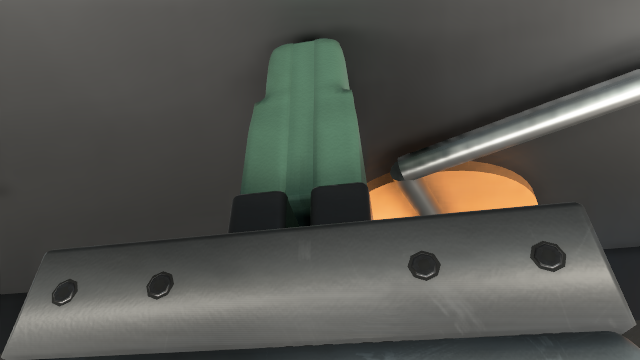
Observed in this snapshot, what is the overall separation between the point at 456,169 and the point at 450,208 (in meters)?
0.027

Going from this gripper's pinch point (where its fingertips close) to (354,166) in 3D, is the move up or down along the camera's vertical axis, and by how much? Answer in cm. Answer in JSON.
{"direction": "down", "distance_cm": 2.5}

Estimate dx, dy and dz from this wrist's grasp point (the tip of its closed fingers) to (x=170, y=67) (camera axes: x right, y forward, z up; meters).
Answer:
(-0.046, 0.000, 0.008)

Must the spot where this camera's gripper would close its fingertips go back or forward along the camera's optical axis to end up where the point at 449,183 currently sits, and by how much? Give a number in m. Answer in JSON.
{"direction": "forward", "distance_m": 0.042}

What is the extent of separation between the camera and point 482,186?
0.172m

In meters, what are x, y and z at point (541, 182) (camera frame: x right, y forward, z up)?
(0.097, 0.180, -0.001)

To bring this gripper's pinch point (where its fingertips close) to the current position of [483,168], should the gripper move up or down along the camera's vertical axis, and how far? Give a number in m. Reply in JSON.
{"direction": "down", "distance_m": 0.023}

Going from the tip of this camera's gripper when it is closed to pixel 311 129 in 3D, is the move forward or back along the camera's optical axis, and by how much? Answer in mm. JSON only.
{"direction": "back", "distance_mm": 35}

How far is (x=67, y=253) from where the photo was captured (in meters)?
0.076

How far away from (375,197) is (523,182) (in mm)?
63

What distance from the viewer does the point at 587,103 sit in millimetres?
127

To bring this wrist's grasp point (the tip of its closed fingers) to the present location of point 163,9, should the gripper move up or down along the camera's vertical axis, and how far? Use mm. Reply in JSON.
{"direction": "up", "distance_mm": 19}

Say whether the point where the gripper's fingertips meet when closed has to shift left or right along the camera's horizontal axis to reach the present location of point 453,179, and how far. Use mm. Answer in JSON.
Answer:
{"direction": "right", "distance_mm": 55}

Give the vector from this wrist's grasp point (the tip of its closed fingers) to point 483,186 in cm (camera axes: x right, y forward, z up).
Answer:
(6.9, 4.3, -3.0)

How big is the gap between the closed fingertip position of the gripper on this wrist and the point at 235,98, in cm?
3.0

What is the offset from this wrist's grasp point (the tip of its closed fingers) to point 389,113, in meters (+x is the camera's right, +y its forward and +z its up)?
(0.026, 0.017, -0.004)

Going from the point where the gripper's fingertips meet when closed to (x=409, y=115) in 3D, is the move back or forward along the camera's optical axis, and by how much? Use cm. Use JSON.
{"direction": "forward", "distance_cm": 1.8}

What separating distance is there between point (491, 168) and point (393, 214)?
1.85 inches

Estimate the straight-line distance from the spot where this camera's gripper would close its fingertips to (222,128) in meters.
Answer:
0.043

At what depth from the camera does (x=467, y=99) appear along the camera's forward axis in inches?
5.52
